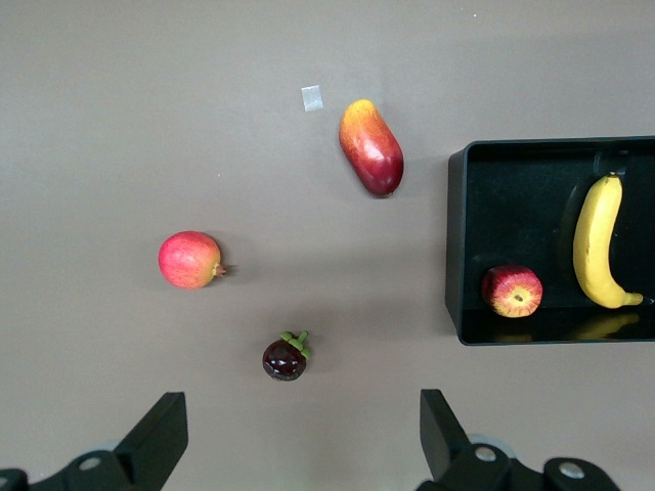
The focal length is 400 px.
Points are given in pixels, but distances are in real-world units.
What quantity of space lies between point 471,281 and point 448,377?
0.153 meters

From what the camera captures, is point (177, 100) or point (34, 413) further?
point (34, 413)

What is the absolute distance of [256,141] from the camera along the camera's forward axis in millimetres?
530

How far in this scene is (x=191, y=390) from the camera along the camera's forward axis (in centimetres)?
60.9

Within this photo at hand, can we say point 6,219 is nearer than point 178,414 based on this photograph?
No

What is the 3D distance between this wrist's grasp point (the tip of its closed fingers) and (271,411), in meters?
0.494

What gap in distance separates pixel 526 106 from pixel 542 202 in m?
0.129

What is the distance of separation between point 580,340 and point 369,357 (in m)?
0.274

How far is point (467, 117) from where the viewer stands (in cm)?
51.9

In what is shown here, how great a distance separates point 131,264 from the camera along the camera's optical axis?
569mm

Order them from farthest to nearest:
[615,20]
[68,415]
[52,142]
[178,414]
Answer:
1. [68,415]
2. [52,142]
3. [615,20]
4. [178,414]

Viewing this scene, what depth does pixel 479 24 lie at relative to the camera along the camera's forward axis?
1.622 feet

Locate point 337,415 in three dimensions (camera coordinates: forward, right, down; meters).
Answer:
(0.612, 0.010, 0.257)

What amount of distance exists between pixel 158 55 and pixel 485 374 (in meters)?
0.640

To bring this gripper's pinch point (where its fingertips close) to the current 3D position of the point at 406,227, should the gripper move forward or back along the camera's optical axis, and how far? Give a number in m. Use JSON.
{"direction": "forward", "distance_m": 0.386}

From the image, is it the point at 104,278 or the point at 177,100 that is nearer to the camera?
the point at 177,100

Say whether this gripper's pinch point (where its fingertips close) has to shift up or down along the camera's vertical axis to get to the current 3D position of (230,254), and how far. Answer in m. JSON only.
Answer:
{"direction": "up", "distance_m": 0.056}

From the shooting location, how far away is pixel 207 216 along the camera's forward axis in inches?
21.73

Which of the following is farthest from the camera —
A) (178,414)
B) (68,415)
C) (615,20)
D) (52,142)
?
(68,415)

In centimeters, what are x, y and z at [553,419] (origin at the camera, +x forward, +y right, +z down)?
(60.6, 34.3, 26.2)

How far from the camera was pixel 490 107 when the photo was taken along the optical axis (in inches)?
20.30

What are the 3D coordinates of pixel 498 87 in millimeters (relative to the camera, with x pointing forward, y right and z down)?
(510, 218, -211)

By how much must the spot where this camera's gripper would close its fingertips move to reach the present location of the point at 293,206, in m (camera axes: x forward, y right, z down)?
(0.382, -0.041, -0.123)

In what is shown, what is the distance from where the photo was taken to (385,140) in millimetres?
481

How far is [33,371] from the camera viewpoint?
608 mm

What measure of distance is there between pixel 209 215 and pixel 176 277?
0.101 m

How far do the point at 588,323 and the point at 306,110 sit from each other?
46.3 centimetres
